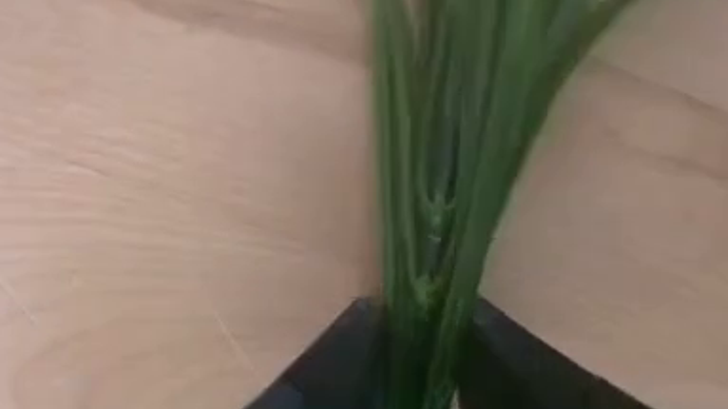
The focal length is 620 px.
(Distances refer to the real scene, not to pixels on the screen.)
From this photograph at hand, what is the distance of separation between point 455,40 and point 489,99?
0.012 meters

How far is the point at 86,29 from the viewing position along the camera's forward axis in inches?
3.91

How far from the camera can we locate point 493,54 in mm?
105

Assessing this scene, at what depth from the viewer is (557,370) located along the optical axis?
0.237 ft

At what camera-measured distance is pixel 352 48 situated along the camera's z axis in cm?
10.3

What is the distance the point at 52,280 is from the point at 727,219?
119 mm

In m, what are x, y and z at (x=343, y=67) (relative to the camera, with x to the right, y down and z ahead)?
(-0.004, -0.023, 0.103)

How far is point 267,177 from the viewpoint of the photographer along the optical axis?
0.103m

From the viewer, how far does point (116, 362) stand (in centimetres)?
10.1

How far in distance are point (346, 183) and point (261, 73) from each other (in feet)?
0.076

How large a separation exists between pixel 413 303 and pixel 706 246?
2.18 inches

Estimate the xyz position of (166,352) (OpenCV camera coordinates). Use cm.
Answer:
(-3.3, 2.5, 10.2)

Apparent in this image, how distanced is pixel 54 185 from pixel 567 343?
9.2cm

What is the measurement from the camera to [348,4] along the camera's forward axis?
103 millimetres

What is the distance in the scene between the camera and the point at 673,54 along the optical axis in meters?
0.109

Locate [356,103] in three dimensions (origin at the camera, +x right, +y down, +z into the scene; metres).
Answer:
(-0.001, -0.017, 0.104)

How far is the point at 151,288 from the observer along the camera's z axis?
4.00 inches
